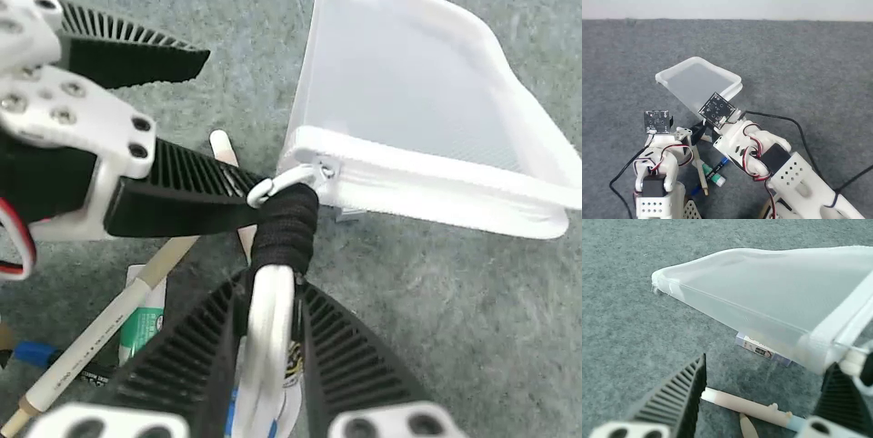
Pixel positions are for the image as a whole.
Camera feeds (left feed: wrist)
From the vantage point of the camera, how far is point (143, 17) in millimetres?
282

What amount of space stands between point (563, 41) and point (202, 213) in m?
0.34

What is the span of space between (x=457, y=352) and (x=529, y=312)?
0.178ft

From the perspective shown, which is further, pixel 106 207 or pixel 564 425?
pixel 564 425

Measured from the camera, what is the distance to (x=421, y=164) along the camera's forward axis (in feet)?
0.47

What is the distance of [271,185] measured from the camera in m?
0.14

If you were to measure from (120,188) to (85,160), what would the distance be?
0.037 feet

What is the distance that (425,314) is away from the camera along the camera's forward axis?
239 millimetres

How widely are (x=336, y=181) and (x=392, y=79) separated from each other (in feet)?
0.29

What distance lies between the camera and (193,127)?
0.26 metres

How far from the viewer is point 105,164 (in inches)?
4.37

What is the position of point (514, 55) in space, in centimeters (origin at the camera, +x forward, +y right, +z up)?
(31.7, 16.5, 12.6)

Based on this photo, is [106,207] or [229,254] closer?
[106,207]

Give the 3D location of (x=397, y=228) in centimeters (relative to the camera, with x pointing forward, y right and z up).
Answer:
(25.3, 6.0, -0.6)

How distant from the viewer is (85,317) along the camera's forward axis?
0.22 m

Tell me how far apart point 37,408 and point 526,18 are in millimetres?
416

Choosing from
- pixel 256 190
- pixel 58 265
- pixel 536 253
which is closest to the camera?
pixel 256 190

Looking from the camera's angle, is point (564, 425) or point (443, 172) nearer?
point (443, 172)

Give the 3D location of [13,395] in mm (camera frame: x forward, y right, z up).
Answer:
(201, -142, -87)

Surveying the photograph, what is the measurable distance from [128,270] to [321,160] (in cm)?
13.8

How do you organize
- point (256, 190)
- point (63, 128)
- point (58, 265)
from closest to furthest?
point (63, 128) < point (256, 190) < point (58, 265)

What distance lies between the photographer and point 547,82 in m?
0.31

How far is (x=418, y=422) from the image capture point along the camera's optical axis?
0.248 ft
